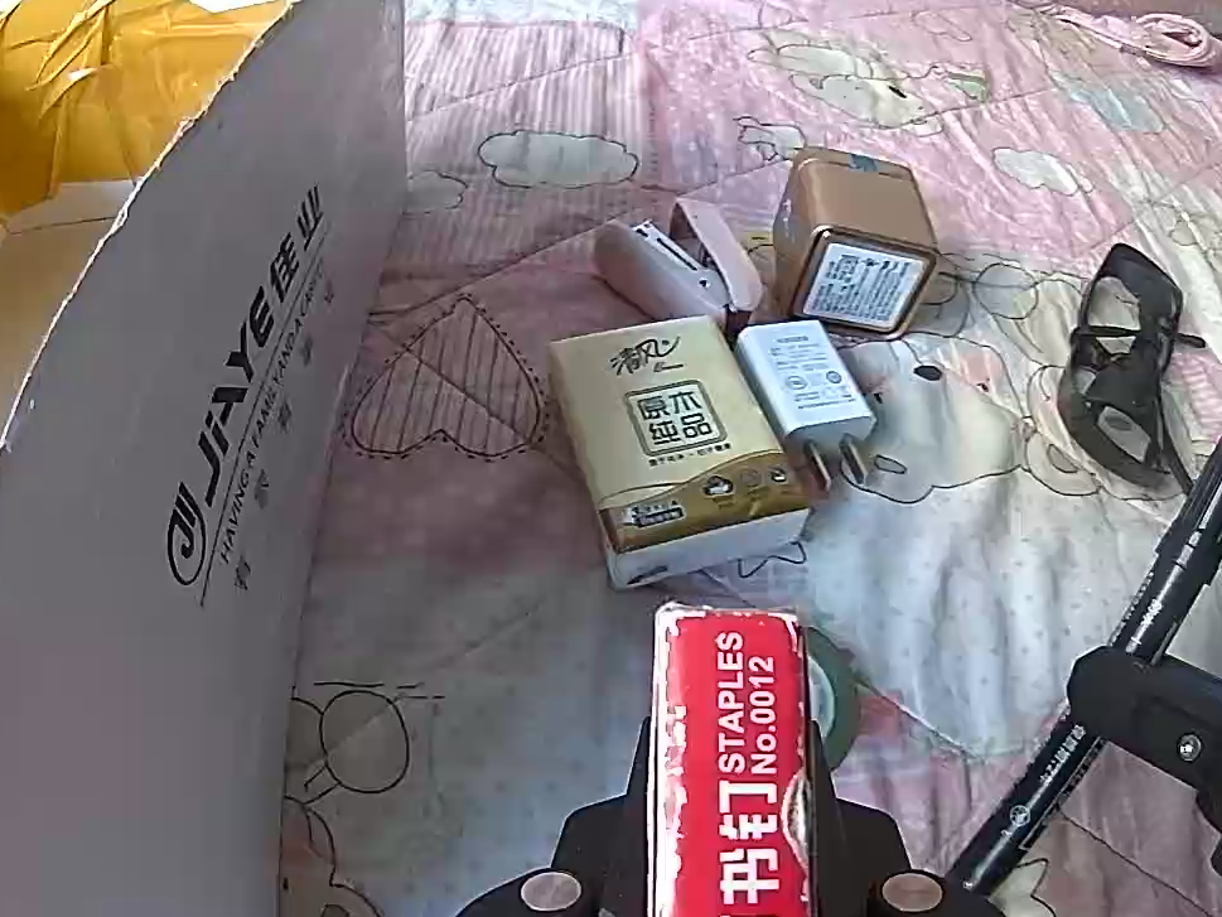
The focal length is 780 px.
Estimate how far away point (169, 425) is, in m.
0.106
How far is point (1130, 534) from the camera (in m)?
0.255
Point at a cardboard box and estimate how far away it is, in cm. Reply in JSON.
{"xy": [114, 732], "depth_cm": 8.6}
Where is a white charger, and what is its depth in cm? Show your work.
Location: (793, 367)
Edge pixels: (767, 324), (861, 483)
Size in pixels = √((861 - 767)² + (483 - 324)²) = 185 px
True size ≈ 5.9 cm
Depth = focal length × true size / size in pixels = 780 × 5.9 / 185 = 24.9 cm
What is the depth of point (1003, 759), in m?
0.204
